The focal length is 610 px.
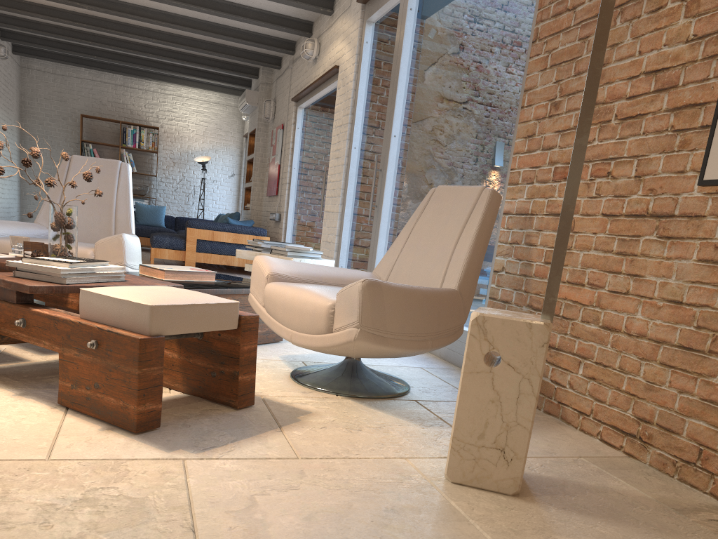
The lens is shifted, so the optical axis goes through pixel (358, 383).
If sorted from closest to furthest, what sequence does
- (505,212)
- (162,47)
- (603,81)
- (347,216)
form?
(603,81)
(505,212)
(347,216)
(162,47)

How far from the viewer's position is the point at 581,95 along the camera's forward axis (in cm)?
266

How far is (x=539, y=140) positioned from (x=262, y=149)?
24.8ft

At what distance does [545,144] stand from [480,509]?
1.98m

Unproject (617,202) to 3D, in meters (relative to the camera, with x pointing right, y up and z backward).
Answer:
(1.03, 0.72, -2.43)

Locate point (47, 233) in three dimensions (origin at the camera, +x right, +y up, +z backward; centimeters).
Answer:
(-211, 102, -414)

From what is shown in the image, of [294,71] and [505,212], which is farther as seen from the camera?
[294,71]

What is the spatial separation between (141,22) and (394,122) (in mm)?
5158

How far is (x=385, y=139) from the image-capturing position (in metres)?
4.92

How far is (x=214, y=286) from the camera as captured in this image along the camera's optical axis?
10.4 ft

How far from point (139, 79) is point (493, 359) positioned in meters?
11.8

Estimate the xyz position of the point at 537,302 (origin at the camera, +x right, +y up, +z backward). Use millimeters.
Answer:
(847, 383, -2900)

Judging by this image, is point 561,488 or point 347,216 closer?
point 561,488

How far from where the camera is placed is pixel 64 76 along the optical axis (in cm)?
1088

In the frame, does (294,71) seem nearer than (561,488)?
No

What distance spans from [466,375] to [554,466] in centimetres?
59

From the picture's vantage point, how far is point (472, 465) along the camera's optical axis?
181cm

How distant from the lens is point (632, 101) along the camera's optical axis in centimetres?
238

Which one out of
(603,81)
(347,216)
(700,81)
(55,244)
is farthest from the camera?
(347,216)

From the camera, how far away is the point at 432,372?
3429 mm

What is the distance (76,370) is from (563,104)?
92.5 inches

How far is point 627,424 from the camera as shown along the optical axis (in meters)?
2.34

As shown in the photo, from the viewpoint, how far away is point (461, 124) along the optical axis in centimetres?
387
